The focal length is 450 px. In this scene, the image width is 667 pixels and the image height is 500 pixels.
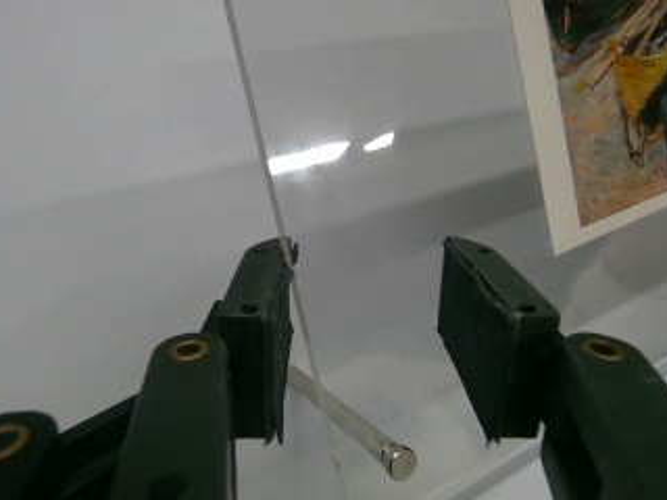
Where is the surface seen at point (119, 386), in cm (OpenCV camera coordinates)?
(-7.3, 4.7, 15.2)

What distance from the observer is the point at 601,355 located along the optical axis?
0.233 ft

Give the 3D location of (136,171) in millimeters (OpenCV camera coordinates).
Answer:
(-94, -37, 210)

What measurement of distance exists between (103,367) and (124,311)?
0.074 feet

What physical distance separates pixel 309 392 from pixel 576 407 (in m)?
0.11

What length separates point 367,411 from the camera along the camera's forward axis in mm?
164

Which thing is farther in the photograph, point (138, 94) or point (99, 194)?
point (138, 94)

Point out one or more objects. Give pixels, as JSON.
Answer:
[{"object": "small metal pin", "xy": [351, 428]}]

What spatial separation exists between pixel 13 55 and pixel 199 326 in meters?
0.20

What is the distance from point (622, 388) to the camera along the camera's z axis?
63mm

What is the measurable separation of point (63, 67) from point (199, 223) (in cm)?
13.6

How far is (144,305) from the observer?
17.1 centimetres

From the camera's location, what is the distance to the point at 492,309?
0.273ft

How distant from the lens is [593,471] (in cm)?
6.3

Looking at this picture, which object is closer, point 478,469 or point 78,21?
point 478,469

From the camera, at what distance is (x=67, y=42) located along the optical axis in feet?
0.85

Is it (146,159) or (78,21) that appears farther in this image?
(78,21)

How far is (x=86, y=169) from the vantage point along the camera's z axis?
8.10 inches
